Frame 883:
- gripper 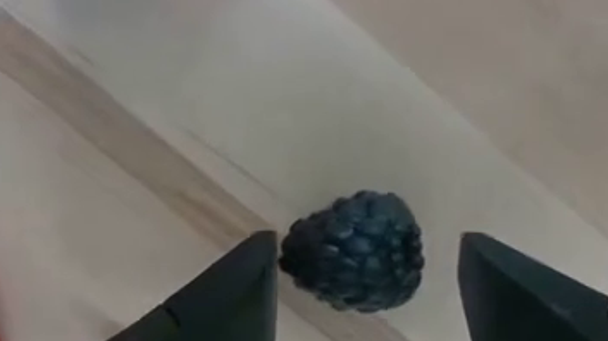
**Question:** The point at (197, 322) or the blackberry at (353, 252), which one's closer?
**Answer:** the point at (197, 322)

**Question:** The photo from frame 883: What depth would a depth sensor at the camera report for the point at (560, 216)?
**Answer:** 5 inches

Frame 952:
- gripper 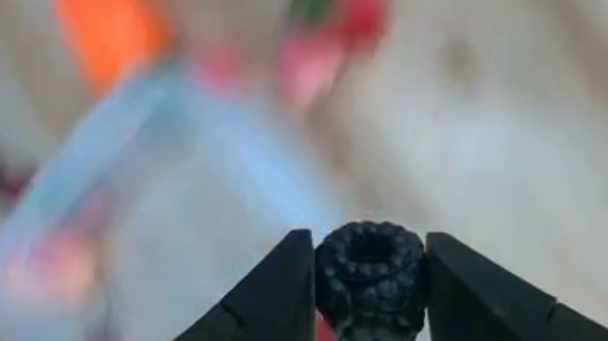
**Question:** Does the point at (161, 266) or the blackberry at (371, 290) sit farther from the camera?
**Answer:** the point at (161, 266)

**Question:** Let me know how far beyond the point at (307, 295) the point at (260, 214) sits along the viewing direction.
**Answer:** 8 inches

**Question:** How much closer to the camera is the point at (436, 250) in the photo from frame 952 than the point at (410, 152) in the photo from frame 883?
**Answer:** 1 inch

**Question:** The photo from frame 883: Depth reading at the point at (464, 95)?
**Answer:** 5 inches

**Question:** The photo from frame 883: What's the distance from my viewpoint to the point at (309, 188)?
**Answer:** 5 inches

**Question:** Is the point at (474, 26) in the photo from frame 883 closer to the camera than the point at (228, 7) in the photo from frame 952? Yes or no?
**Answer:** yes

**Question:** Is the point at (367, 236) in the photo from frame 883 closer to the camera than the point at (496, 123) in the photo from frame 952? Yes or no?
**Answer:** yes

